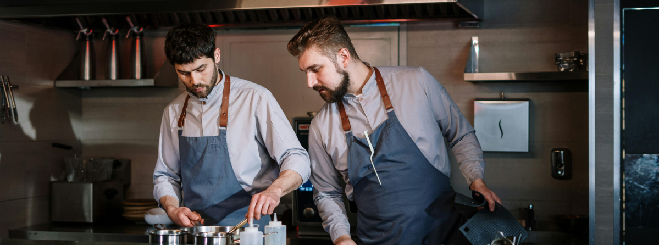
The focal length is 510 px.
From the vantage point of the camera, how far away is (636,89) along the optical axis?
2.64 meters

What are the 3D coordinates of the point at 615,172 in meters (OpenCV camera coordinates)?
(1.35, 0.24, 2.42)

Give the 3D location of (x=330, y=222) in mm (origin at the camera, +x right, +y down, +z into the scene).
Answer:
(4, 348, 1785)

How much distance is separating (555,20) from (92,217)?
308cm

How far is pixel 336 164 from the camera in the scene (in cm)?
192

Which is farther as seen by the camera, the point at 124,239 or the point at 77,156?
the point at 77,156

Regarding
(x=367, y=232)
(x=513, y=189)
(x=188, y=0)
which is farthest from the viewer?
(x=513, y=189)

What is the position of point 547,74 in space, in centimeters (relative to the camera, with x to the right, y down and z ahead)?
(120, -26, 282)

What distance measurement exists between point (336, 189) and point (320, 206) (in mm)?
93

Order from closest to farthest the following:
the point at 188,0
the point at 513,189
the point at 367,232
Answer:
the point at 367,232 < the point at 188,0 < the point at 513,189

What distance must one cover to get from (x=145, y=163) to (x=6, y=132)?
86 centimetres

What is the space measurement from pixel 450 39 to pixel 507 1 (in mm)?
405

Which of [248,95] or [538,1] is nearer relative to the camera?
[248,95]

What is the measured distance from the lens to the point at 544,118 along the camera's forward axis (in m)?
3.09

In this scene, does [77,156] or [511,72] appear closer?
[511,72]

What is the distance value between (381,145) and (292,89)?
1.67 m

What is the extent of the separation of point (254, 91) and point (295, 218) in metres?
1.21

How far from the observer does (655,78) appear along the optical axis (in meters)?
2.63

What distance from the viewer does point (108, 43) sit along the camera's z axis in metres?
3.42

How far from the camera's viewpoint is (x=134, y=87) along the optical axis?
3.62 m

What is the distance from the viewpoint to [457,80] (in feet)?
10.4

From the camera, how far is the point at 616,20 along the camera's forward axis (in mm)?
2420

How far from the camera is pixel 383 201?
5.92 ft
